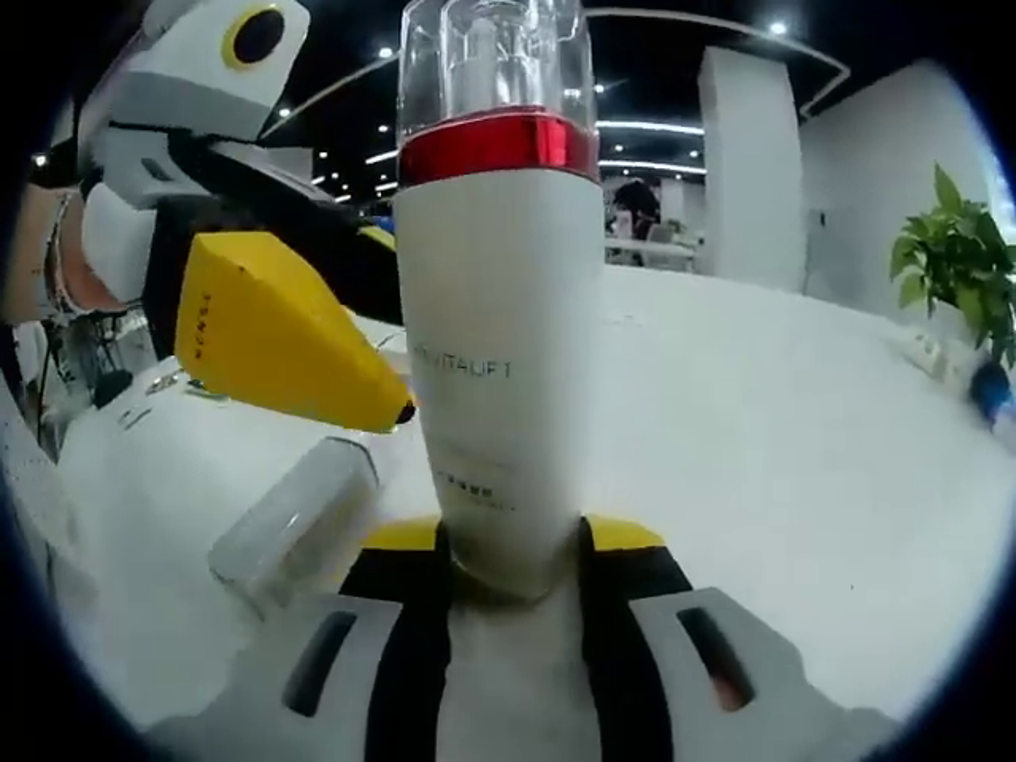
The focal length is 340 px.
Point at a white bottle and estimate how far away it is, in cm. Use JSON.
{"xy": [499, 202], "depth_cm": 5.2}
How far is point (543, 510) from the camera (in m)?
0.08
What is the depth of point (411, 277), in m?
0.06
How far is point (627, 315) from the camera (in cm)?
40.9
